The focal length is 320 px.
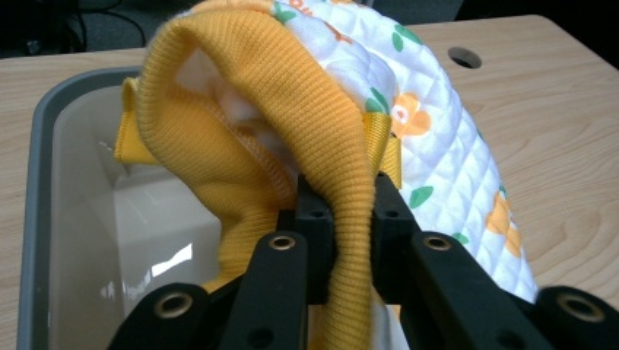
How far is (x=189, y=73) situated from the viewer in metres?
0.09

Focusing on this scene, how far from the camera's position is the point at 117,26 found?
1311mm

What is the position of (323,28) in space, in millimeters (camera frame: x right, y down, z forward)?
(4, -48, 103)

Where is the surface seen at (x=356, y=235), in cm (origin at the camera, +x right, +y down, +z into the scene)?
(1.2, 1.5, 8.2)

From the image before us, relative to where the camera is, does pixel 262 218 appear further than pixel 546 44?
No

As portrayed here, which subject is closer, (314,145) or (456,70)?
(314,145)

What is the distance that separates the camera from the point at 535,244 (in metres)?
0.28

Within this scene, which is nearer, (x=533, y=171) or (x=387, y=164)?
(x=387, y=164)

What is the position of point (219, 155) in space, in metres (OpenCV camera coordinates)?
(-0.029, -0.006, 0.101)

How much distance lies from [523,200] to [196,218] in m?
0.30

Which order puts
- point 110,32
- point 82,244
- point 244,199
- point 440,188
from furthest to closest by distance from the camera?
1. point 110,32
2. point 82,244
3. point 440,188
4. point 244,199

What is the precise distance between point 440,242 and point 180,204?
21.6cm

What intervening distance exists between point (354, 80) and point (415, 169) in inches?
2.52

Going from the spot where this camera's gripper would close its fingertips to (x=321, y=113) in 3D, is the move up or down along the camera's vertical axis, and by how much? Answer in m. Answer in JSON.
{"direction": "up", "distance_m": 0.024}

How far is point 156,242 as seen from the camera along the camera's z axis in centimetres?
22.5

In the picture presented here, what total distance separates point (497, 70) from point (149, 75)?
0.47 m

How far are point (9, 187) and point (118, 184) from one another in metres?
0.07

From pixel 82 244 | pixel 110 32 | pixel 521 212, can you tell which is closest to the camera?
pixel 82 244

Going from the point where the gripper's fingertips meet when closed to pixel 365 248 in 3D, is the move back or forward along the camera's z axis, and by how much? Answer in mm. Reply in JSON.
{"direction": "back", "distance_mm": 32}

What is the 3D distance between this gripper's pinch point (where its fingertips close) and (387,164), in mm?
22

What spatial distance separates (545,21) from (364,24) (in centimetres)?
58.4

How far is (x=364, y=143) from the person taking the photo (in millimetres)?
86

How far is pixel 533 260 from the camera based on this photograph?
271mm

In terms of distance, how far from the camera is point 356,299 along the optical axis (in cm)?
7.9

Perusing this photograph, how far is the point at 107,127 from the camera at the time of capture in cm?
21.7

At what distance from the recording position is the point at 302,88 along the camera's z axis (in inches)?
3.29

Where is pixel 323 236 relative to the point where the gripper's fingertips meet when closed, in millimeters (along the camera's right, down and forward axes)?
(-6, 8, -35)
